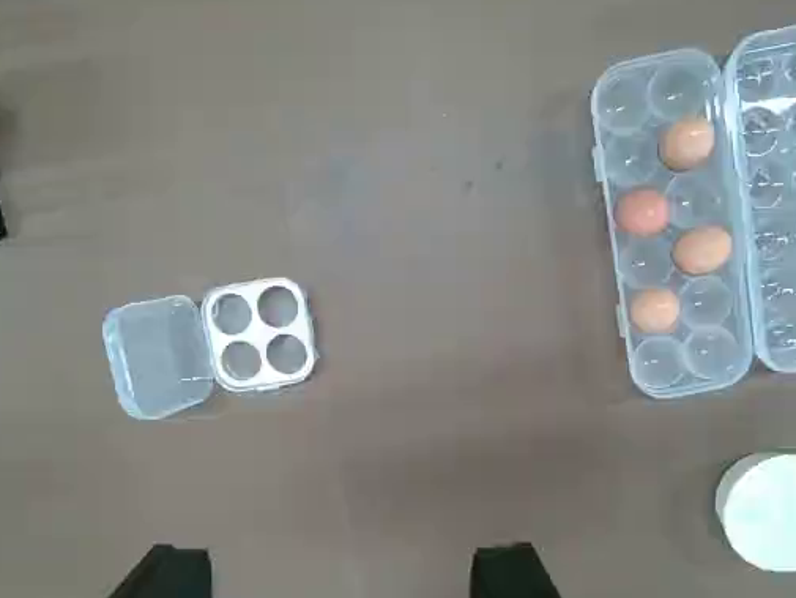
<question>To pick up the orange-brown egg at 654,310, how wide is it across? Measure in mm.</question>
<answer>Approximately 42mm.</answer>
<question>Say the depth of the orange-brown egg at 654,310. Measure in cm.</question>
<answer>About 54.5cm.</answer>
